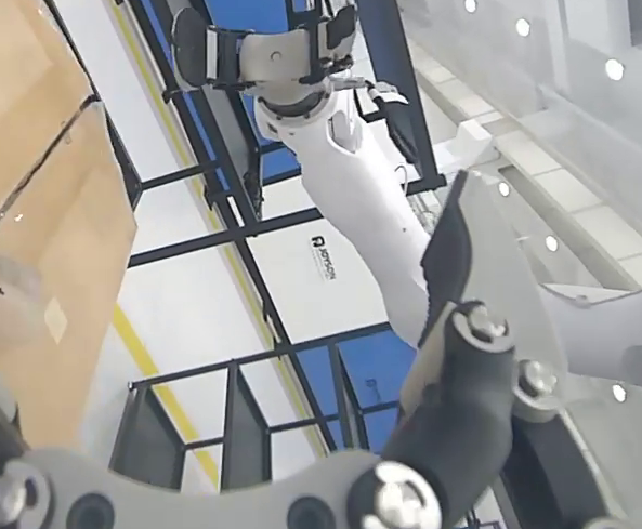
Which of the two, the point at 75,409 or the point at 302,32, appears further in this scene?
the point at 302,32

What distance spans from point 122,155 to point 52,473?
1316 millimetres

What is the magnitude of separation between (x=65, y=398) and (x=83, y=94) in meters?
0.199

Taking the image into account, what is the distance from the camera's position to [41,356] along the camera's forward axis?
23.6 cm

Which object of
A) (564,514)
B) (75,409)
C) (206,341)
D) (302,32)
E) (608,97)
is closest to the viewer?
(564,514)

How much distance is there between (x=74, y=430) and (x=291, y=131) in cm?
33.8

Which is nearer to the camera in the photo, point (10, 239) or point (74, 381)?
point (10, 239)

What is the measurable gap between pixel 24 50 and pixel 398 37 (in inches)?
25.80

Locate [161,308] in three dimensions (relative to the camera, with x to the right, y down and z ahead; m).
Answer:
(-0.690, 0.205, 2.274)

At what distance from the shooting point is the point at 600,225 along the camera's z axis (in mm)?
5315

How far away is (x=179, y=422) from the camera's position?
220.9 centimetres

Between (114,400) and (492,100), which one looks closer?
(114,400)

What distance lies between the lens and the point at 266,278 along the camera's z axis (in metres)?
3.784

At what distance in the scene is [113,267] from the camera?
339 millimetres

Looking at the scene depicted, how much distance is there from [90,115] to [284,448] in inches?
131.41

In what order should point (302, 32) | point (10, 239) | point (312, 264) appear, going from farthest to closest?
point (312, 264)
point (302, 32)
point (10, 239)

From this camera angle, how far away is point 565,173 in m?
5.542

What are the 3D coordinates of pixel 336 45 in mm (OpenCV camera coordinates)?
(14, -150, 350)

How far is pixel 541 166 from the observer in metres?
5.582

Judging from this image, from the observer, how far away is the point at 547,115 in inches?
214.61

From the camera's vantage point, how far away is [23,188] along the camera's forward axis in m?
0.236

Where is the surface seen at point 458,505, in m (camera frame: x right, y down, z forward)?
(0.016, 0.029, 0.073)

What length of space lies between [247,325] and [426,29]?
4128 millimetres
